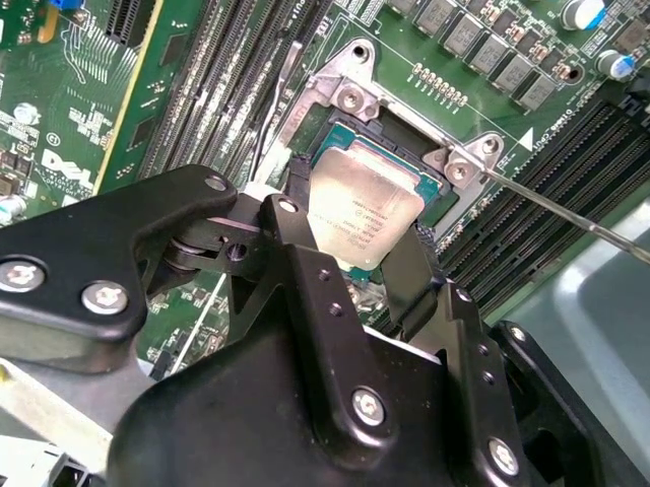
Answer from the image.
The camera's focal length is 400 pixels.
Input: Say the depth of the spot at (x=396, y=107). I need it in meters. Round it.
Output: 0.13 m.
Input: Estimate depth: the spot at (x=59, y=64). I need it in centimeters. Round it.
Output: 14 cm.
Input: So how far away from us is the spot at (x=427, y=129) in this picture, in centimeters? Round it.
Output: 14 cm.
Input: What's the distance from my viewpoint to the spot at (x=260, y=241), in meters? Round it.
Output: 0.10 m.
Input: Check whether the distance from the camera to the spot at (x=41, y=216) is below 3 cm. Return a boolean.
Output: False
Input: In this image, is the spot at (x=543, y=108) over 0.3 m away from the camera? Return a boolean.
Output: False
